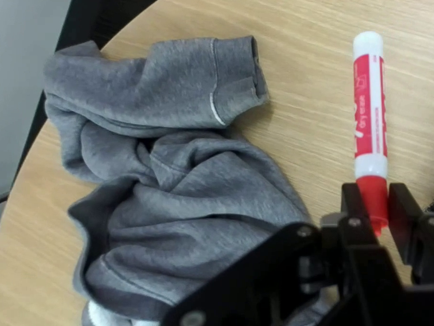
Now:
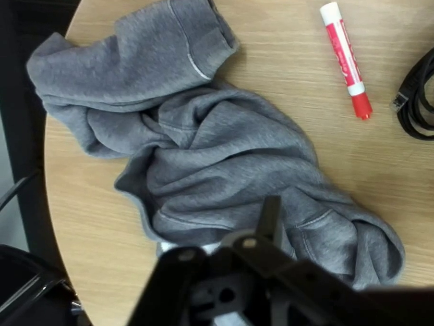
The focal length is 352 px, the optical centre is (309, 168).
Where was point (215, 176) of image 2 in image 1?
[186, 234]
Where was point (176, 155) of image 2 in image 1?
[152, 195]
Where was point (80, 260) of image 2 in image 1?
[4, 290]
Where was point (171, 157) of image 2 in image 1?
[146, 197]
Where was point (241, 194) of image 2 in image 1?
[210, 266]
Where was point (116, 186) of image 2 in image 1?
[70, 211]
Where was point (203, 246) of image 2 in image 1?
[137, 320]
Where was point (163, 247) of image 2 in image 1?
[90, 309]
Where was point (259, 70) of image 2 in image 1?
[281, 133]
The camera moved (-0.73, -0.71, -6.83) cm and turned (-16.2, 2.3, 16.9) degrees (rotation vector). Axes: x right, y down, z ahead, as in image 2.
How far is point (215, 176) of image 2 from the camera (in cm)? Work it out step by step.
Same point in image 1: (186, 234)
Lens distortion: small
With the camera's turn undone = (186, 234) rotated by (16.2, -2.3, -16.9) degrees = (183, 170)
Disparity in x = 183 - 215 = -32 px
Pixels from centre = 183 - 309 = -126 px
Depth = (focal length * move right - pixels from centre * move ahead) / disparity = (352 * (-0.73) - (-126) * (-6.83)) / (-32) = (-256.96 - 860.58) / (-32) = -1117.54 / (-32) = 34.9 cm
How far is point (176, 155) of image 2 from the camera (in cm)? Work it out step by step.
Same point in image 1: (152, 195)
Lens distortion: small
With the camera's turn undone = (152, 195) rotated by (16.2, -2.3, -16.9) degrees = (135, 144)
Disparity in x = 135 - 176 = -41 px
Pixels from centre = 135 - 309 = -174 px
Depth = (focal length * move right - pixels from centre * move ahead) / disparity = (352 * (-0.73) - (-174) * (-6.83)) / (-41) = (-256.96 - 1188.42) / (-41) = -1445.38 / (-41) = 35.3 cm
